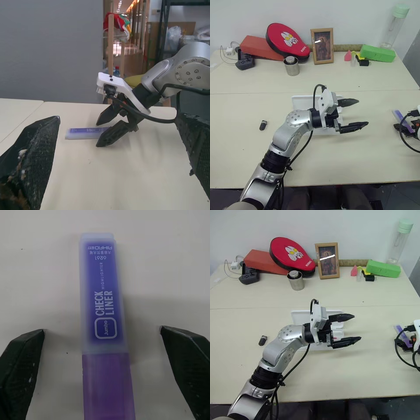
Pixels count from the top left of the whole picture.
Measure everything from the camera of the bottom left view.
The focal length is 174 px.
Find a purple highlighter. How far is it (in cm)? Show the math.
Position in the image: (103, 341)
Edge pixels: (82, 328), (123, 325)
Size in pixels = sqrt((123 - 82)**2 + (328 - 325)**2) = 41 px
Actual size ~ 2.2 cm
Distance = focal length * actual size / size in pixels = 174 * 2.2 / 41 = 9.3 cm
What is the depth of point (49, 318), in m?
0.105
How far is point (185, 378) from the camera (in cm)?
7.6
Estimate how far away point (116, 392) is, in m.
0.081
